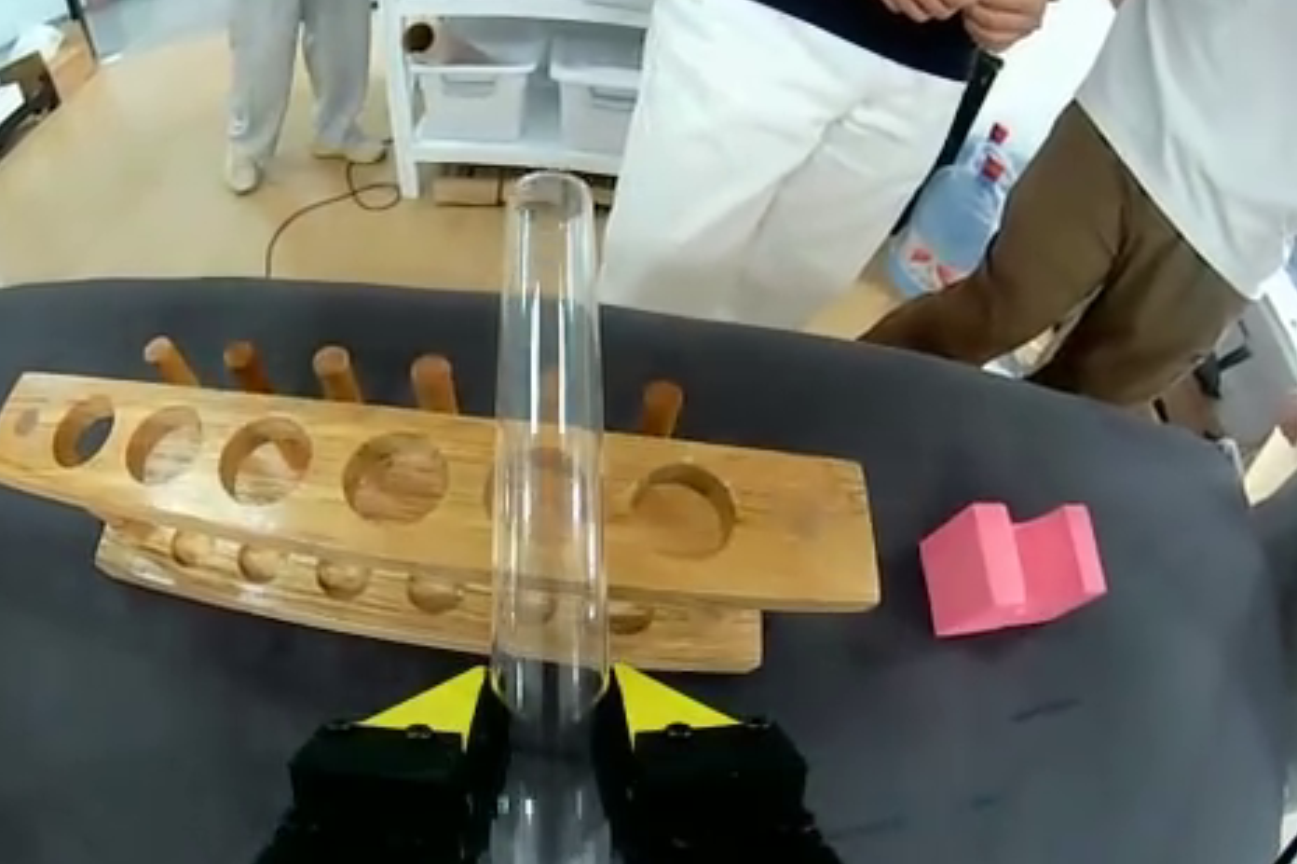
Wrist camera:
> If the pink foam block at x=999, y=574 is dragged toward the test tube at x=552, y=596, which side of the pink foam block at x=999, y=574 trails, right or left?
a: left b: right
b
> Someone behind the camera is looking at the test tube. Which way should they turn their head to see the pink foam block at x=999, y=574, left or right?
a: left b: right
b
> If two balls were rolled at equal speed straight from the camera, one to the pink foam block at x=999, y=574 and one to the test tube, which object would be hit later, the test tube or the pink foam block at x=999, y=574?
a: the pink foam block b: the test tube
a
